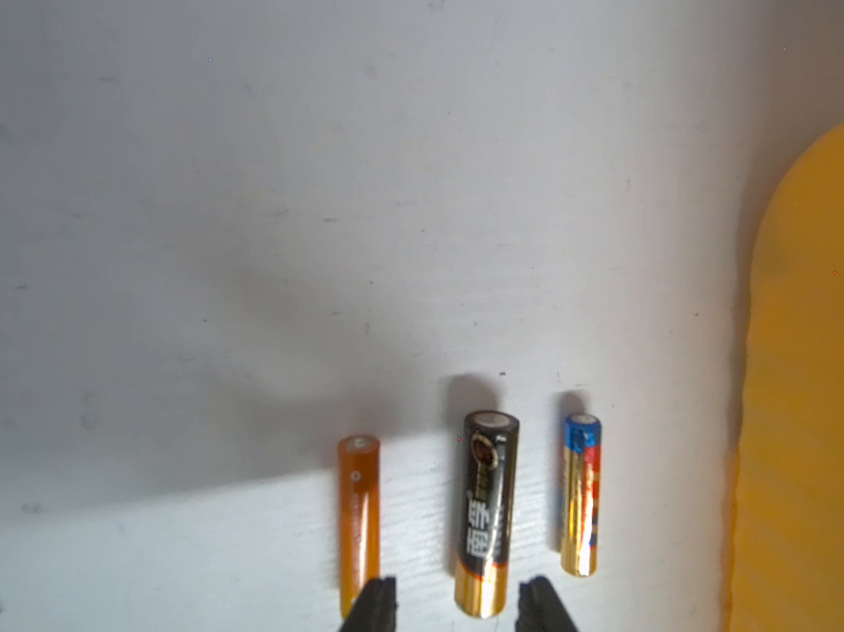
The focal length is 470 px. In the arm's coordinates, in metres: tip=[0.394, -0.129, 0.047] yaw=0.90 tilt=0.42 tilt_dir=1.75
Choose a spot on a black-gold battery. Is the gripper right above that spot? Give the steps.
Black-gold battery: pixel (488, 427)
Going straight down, the gripper lands at: (427, 511)
Error right in the picture ≈ 0.013 m
Error up in the picture ≈ 0.026 m
Picture right, in the arm's axes = (cos(yaw), sin(yaw)) = (cos(0.90), sin(0.90)) = (0.622, 0.783)
Picture up, in the arm's axes = (-sin(yaw), cos(yaw)) = (-0.783, 0.622)
Move = error right · picture right + error up · picture up = 0.013 · (0.622, 0.783) + 0.026 · (-0.783, 0.622) = (-0.012, 0.026) m
Goal = tip + move = (0.394, -0.129) + (-0.012, 0.026) = (0.382, -0.103) m
Distance to move = √((-0.012)² + 0.026²) = 0.029 m
Lined up (within 0.02 m)? 0.029 ≥ 0.02, so no
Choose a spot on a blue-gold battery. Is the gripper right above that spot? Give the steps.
Blue-gold battery: pixel (581, 424)
Going straight down, the gripper lands at: (427, 511)
Error right in the picture ≈ 0.041 m
Error up in the picture ≈ 0.022 m
Picture right, in the arm's axes = (cos(yaw), sin(yaw)) = (cos(0.90), sin(0.90)) = (0.622, 0.783)
Picture up, in the arm's axes = (-sin(yaw), cos(yaw)) = (-0.783, 0.622)
Move = error right · picture right + error up · picture up = 0.041 · (0.622, 0.783) + 0.022 · (-0.783, 0.622) = (0.008, 0.046) m
Goal = tip + move = (0.394, -0.129) + (0.008, 0.046) = (0.402, -0.083) m
Distance to move = √(0.008² + 0.046²) = 0.047 m
Lined up (within 0.02 m)? 0.047 ≥ 0.02, so no
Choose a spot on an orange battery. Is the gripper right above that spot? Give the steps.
Orange battery: pixel (357, 450)
Going straight down, the gripper lands at: (427, 511)
Error right in the picture ≈ -0.018 m
Error up in the picture ≈ 0.023 m
Picture right, in the arm's axes = (cos(yaw), sin(yaw)) = (cos(0.90), sin(0.90)) = (0.622, 0.783)
Picture up, in the arm's axes = (-sin(yaw), cos(yaw)) = (-0.783, 0.622)
Move = error right · picture right + error up · picture up = -0.018 · (0.622, 0.783) + 0.023 · (-0.783, 0.622) = (-0.029, 0.000) m
Goal = tip + move = (0.394, -0.129) + (-0.029, 0.000) = (0.365, -0.129) m
Distance to move = √((-0.029)² + 0.000²) = 0.029 m
Lined up (within 0.02 m)? 0.029 ≥ 0.02, so no
